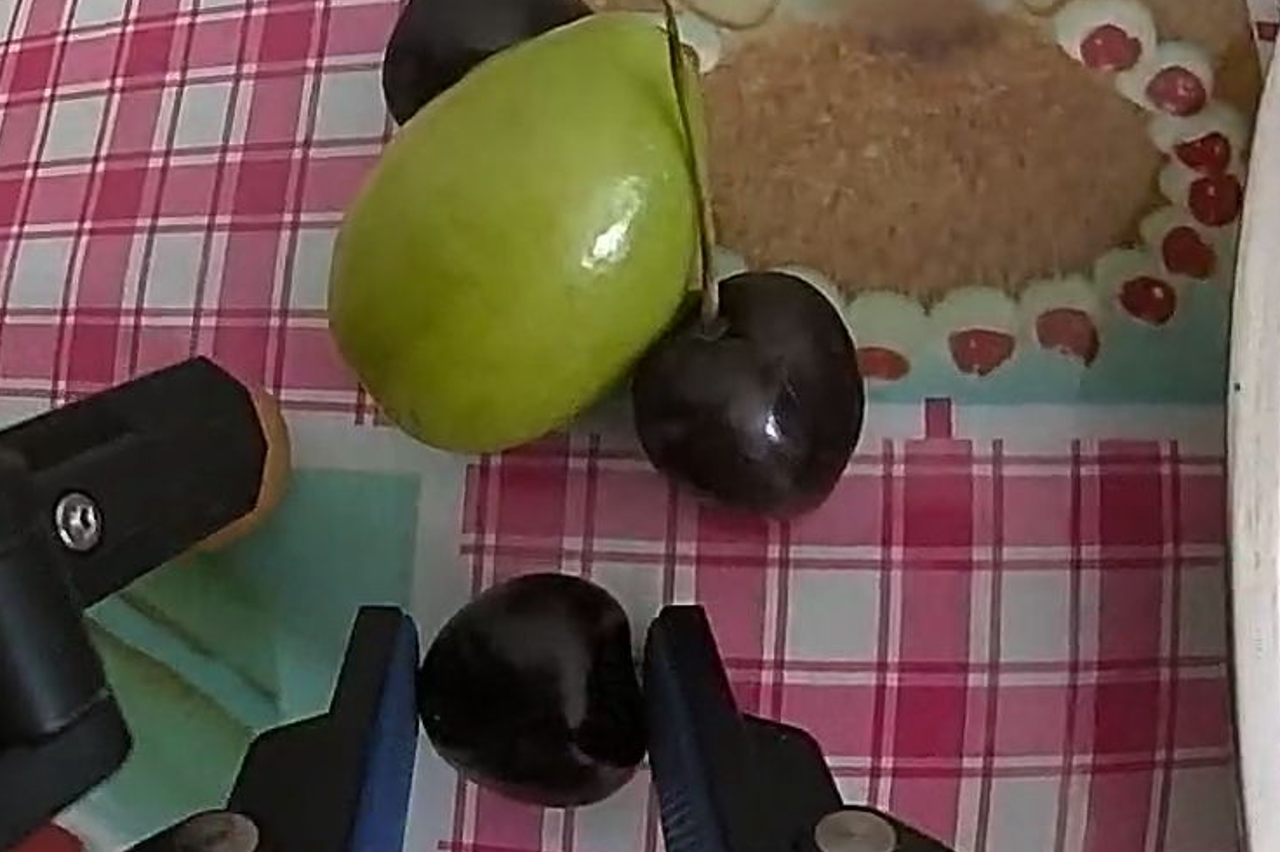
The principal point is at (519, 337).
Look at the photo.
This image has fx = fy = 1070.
Q1. How is the dark plum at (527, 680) positioned relative to the camera? Give its x, y, z in centimetres, where the axes are x right, y up, z backward.
A1. [0.1, -3.4, -11.1]

